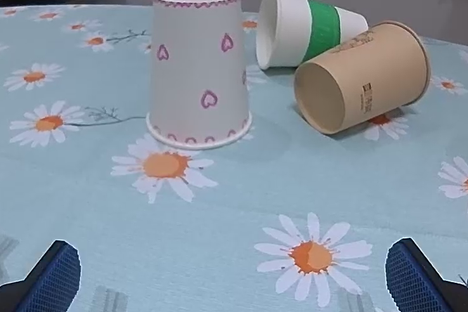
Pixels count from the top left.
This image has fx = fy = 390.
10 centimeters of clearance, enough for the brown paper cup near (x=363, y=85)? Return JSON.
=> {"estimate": true}
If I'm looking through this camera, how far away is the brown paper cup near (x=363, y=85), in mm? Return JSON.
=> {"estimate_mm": 237}
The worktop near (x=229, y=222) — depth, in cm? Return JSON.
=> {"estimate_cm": 19.3}
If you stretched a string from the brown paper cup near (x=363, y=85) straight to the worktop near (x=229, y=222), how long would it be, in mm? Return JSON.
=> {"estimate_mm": 122}
